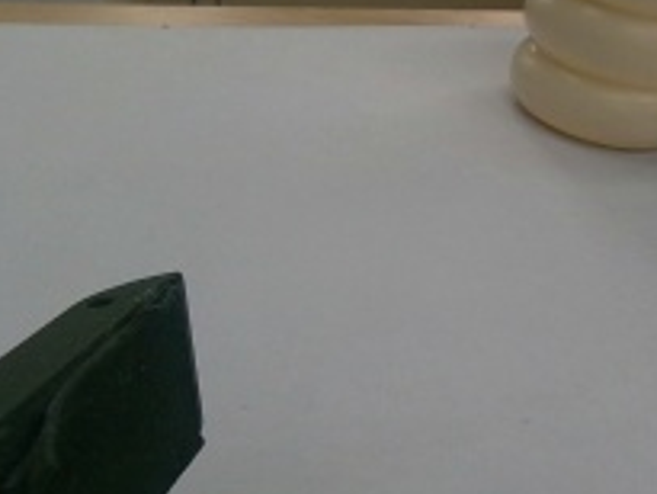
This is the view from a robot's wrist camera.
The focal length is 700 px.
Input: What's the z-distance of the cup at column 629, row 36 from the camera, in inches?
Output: approximately 11.9 in
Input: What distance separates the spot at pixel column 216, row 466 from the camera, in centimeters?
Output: approximately 16.9 cm
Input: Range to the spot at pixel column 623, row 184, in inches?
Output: approximately 12.1 in
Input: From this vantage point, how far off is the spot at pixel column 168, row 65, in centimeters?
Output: approximately 36.6 cm
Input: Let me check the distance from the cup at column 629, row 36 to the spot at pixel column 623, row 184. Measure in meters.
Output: approximately 0.067 m
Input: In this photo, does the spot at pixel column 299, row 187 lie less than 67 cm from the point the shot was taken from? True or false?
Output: true
